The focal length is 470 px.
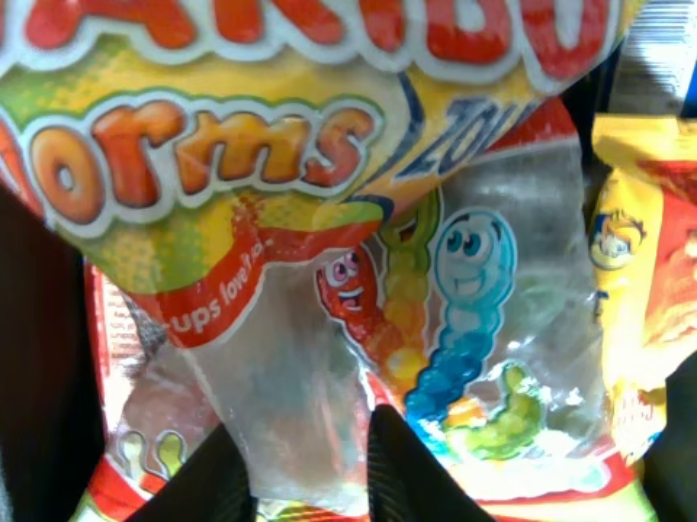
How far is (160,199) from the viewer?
2.34 inches

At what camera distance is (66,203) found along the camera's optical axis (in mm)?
58

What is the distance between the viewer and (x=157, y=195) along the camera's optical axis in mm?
59

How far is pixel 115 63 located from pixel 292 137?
0.075ft

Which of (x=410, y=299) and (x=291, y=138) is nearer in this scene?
(x=291, y=138)

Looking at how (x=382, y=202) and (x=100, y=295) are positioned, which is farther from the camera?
(x=100, y=295)

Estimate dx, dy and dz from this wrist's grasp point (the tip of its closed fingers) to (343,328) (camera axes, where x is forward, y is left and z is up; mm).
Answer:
(8, -7, 19)

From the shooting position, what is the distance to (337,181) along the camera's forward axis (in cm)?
7.1

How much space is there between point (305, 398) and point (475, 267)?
4.3 cm

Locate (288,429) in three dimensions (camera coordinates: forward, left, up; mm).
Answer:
(81, 11, -29)

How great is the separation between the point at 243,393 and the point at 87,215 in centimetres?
3.7

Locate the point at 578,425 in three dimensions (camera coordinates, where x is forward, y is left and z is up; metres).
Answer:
(0.109, -0.051, -0.037)

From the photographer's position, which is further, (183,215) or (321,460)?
(321,460)

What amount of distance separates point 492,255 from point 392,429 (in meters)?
0.04

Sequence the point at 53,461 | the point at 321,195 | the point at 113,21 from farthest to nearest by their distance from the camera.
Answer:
the point at 53,461 > the point at 321,195 > the point at 113,21

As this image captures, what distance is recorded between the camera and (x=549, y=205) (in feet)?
0.33

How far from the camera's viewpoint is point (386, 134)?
6.7cm

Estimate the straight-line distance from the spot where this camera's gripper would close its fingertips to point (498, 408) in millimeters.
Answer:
42

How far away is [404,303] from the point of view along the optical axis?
102mm

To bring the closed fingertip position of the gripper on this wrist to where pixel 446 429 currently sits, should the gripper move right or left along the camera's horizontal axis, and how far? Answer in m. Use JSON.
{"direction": "right", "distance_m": 0.030}

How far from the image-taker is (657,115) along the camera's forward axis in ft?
0.42

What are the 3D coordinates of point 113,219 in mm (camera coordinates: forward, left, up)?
(59, 31, 5)

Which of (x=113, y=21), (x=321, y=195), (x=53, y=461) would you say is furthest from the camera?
(x=53, y=461)

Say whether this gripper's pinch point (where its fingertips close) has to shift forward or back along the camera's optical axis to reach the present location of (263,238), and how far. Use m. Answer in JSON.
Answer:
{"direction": "back", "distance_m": 0.017}

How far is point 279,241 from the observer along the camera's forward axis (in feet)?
0.26

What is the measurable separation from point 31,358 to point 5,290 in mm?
21
